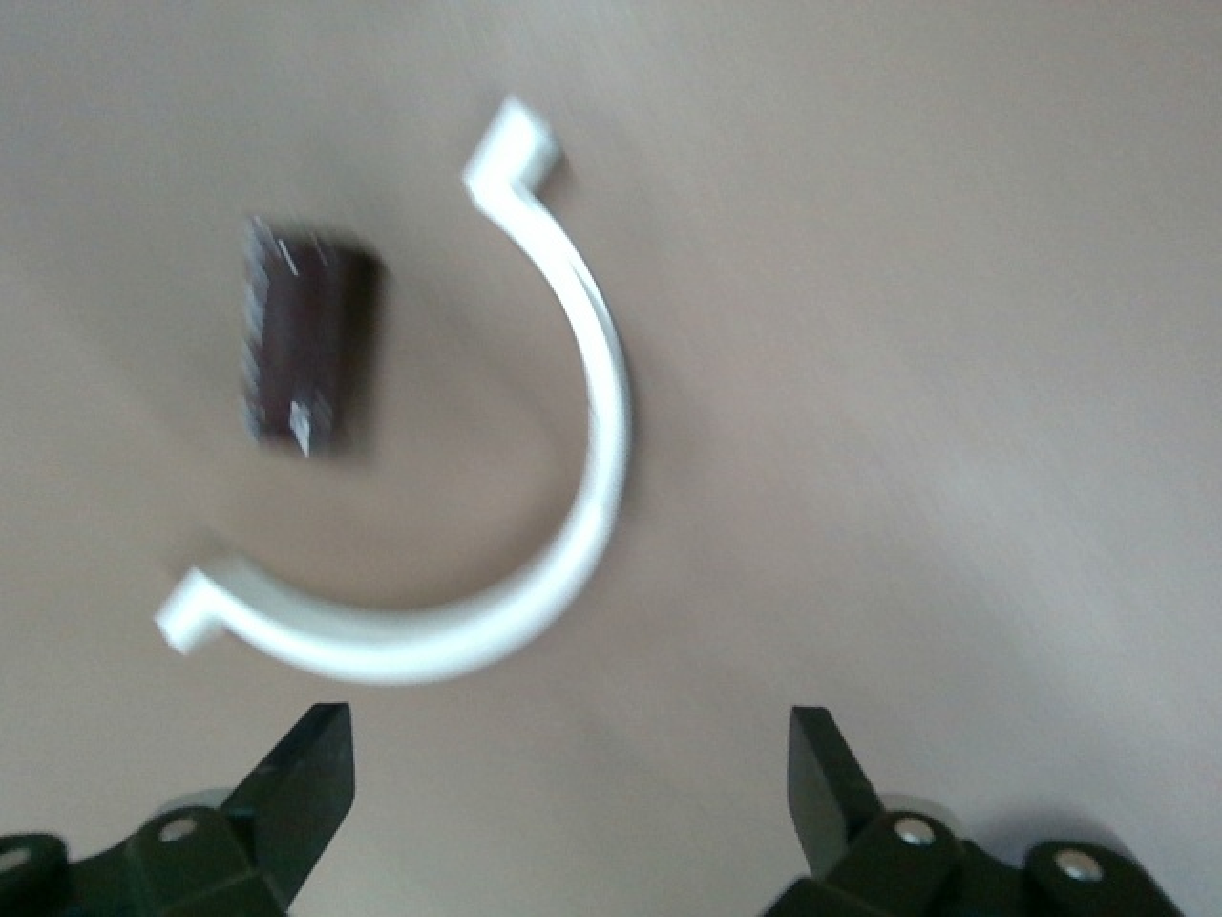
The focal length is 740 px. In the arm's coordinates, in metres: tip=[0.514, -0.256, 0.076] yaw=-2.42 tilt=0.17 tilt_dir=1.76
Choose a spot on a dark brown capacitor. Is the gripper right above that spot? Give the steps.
Dark brown capacitor: at (312, 285)
Where the gripper would land: (607, 596)
Error right in the image ≈ -0.078 m
Error up in the image ≈ 0.102 m
Image right, in the arm's axes = (cos(yaw), sin(yaw)) = (cos(-2.42), sin(-2.42)) = (-0.751, -0.661)
Image up, in the arm's axes = (-sin(yaw), cos(yaw)) = (0.661, -0.751)
Move = error right * image right + error up * image up = -0.078 * (-0.751, -0.661) + 0.102 * (0.661, -0.751) = (0.126, -0.025) m
Target = tip + move = (0.514, -0.256) + (0.126, -0.025) = (0.640, -0.281) m
Length of the move = sqrt(0.126^2 + (-0.025)^2) = 0.128 m
Lined up (within 0.02 m)? 0.128 >= 0.02, so no
